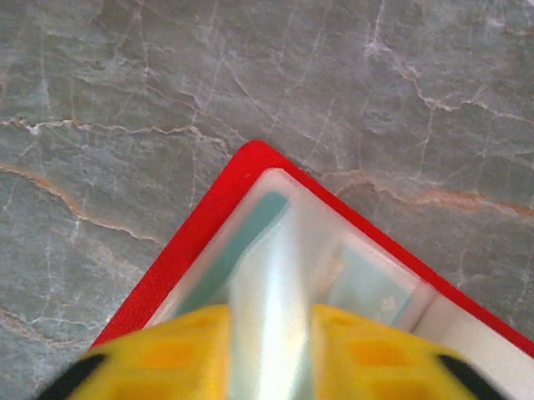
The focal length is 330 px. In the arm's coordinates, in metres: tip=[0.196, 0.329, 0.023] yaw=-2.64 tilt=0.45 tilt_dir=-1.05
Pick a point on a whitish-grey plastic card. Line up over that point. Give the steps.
Whitish-grey plastic card: at (272, 267)
Spot straight below the gripper: (271, 319)
Gap right in the picture ≈ 0.001 m
Gap up in the picture ≈ 0.016 m
Picture right, in the arm's axes = (cos(yaw), sin(yaw)) = (cos(-2.64), sin(-2.64)) = (-0.877, -0.481)
Picture up, in the arm's axes = (-sin(yaw), cos(yaw)) = (0.481, -0.877)
Move = gap right * picture right + gap up * picture up = 0.001 * (-0.877, -0.481) + 0.016 * (0.481, -0.877) = (0.007, -0.015) m
New position = tip + move = (0.196, 0.329) + (0.007, -0.015) = (0.203, 0.314) m
Distance to move = sqrt(0.007^2 + (-0.015)^2) = 0.017 m
Lined up before the move (within 0.02 m)? 0.017 < 0.02, so yes
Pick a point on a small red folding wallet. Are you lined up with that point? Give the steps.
Small red folding wallet: at (200, 222)
Spot straight below the gripper: (271, 319)
Gap right in the picture ≈ -0.021 m
Gap up in the picture ≈ 0.028 m
Picture right, in the arm's axes = (cos(yaw), sin(yaw)) = (cos(-2.64), sin(-2.64)) = (-0.877, -0.481)
Picture up, in the arm's axes = (-sin(yaw), cos(yaw)) = (0.481, -0.877)
Move = gap right * picture right + gap up * picture up = -0.021 * (-0.877, -0.481) + 0.028 * (0.481, -0.877) = (0.032, -0.014) m
New position = tip + move = (0.196, 0.329) + (0.032, -0.014) = (0.228, 0.315) m
Distance to move = sqrt(0.032^2 + (-0.014)^2) = 0.035 m
Lined up (within 0.02 m)? 0.035 >= 0.02, so no
